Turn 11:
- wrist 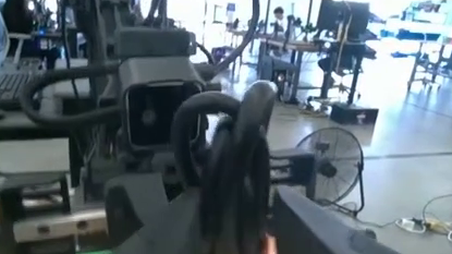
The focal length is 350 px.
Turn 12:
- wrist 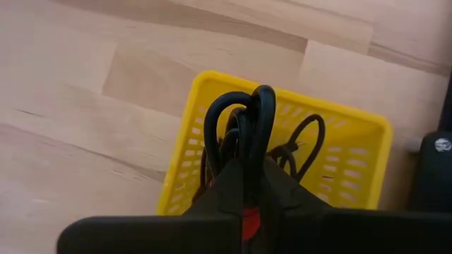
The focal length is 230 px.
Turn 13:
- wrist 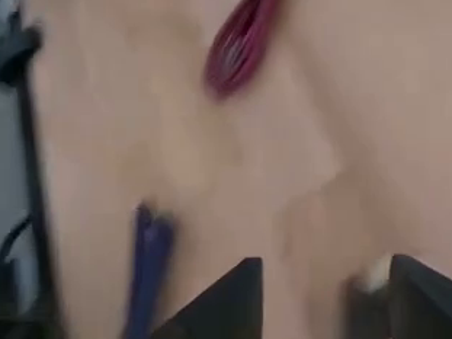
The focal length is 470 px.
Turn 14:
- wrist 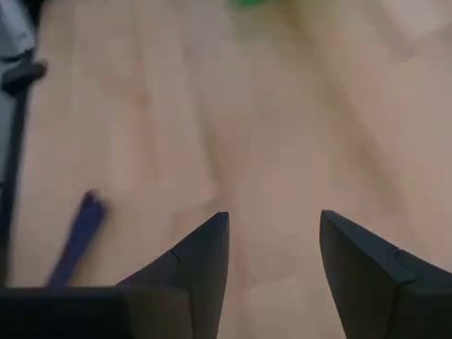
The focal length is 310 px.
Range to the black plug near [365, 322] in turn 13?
about 0.19 m
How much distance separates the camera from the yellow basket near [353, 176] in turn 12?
about 0.14 m
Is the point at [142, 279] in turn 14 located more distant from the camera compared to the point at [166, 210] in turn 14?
no
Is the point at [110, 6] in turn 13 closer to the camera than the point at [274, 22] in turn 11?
yes
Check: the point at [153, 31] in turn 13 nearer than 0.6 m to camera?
yes
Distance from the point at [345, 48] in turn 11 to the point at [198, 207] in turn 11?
about 4.91 m
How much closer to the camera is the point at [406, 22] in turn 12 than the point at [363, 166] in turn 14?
0.06 m
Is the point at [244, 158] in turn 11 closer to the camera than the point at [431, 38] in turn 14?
yes
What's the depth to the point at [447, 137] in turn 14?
about 0.24 m
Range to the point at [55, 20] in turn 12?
about 0.20 m
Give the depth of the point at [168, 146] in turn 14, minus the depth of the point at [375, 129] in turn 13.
0.08 m
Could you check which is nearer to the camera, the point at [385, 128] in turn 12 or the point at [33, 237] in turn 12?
the point at [385, 128] in turn 12
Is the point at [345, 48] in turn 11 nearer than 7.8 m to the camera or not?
yes
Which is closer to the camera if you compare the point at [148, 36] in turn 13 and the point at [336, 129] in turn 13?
the point at [336, 129] in turn 13
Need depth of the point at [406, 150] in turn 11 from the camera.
about 3.78 m
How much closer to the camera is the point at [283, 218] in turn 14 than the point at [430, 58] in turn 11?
5.21 m
